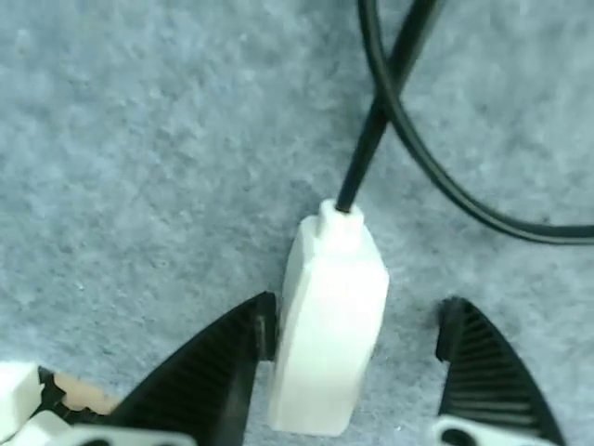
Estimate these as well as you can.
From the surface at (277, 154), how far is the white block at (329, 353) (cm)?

4.9 centimeters

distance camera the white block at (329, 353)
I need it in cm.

10.0 centimeters

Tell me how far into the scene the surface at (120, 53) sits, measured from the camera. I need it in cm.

9.5 centimeters

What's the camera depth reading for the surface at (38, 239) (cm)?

12.8 centimeters

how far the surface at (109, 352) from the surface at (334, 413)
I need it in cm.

8.7 centimeters

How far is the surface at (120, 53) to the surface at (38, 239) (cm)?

6.7 centimeters

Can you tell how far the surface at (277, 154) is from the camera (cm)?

10.1 centimeters

